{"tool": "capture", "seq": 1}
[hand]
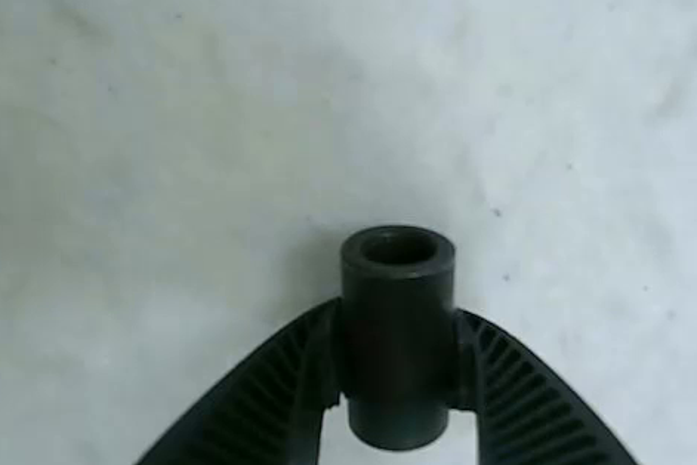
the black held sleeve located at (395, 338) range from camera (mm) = 111
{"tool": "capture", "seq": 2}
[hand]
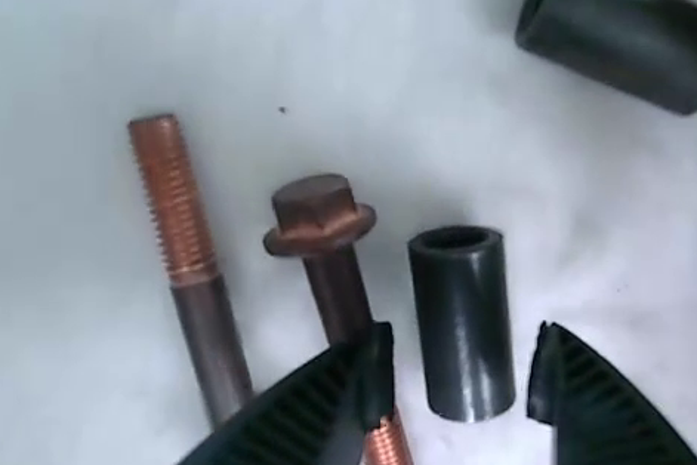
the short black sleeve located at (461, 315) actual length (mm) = 37
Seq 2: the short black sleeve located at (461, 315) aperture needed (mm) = 17
